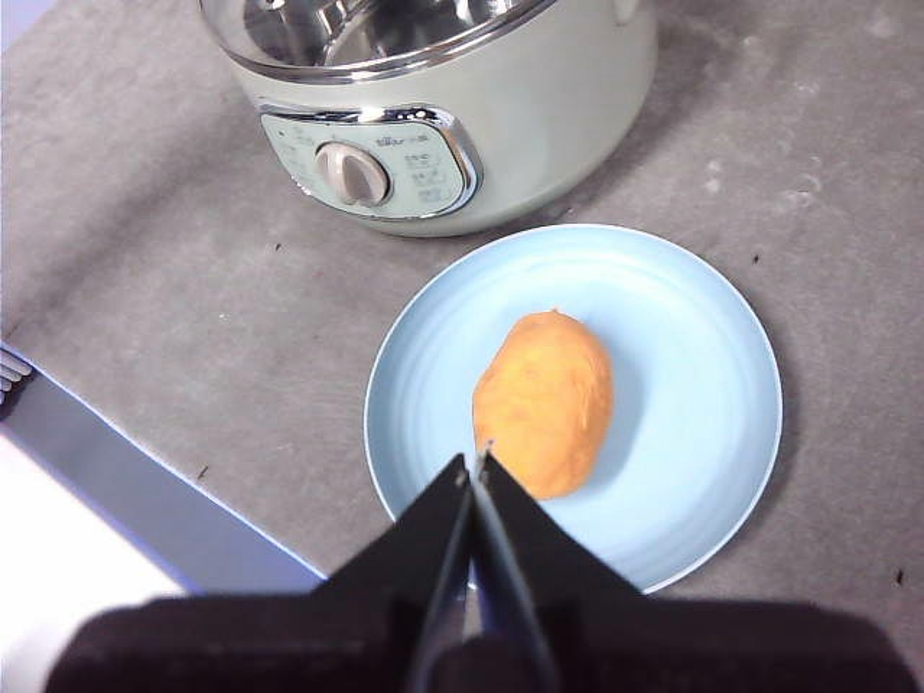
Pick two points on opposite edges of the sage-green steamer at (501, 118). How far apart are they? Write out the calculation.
Real span ≈ 20.8 cm
Edges: (260, 118), (633, 118)
Apparent span = 633 - 260 = 373 px
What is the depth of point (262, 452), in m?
0.379
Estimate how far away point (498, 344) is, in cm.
36.5
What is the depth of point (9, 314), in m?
0.495
